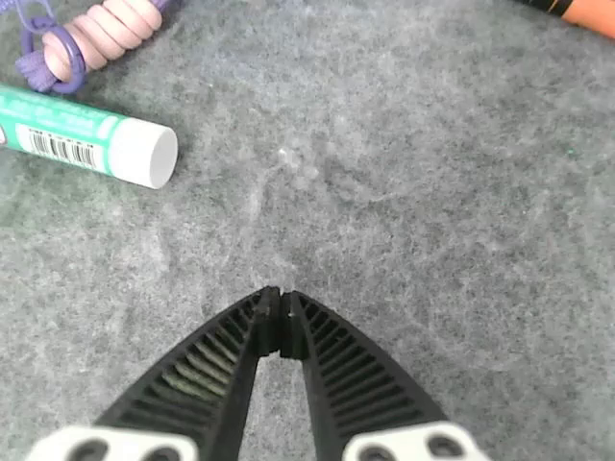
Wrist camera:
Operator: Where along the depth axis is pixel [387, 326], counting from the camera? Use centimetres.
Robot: 13.4 centimetres.
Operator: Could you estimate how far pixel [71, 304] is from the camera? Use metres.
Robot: 0.139 metres.
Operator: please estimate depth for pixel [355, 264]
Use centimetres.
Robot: 13.8 centimetres.
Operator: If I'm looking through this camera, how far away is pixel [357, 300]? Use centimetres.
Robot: 13.6 centimetres.
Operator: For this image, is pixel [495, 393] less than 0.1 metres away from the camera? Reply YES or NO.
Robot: NO.
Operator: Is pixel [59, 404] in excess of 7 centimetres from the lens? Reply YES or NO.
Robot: YES.
